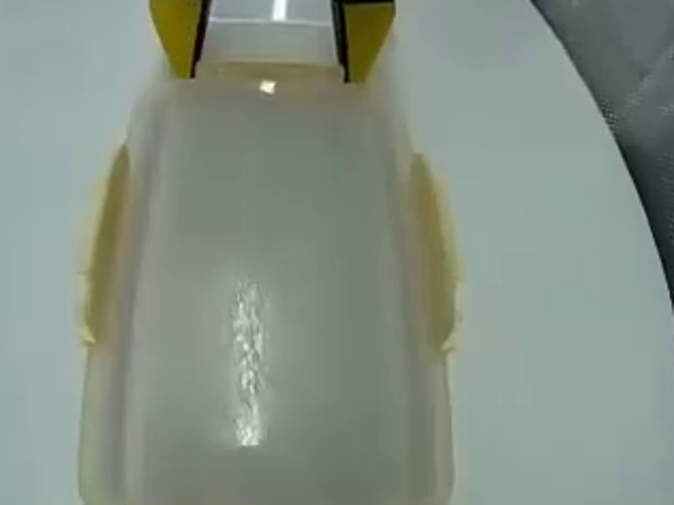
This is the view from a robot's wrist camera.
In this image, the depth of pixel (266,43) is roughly 21.1 centimeters.
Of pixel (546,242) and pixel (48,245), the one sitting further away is pixel (546,242).
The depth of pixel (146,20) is 21.5 centimeters.
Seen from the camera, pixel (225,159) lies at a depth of 16.8 centimeters.
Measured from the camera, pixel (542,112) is 22.5 centimeters away.
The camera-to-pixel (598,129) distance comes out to 23.3 centimeters.
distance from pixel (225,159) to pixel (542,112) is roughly 17.1 centimeters
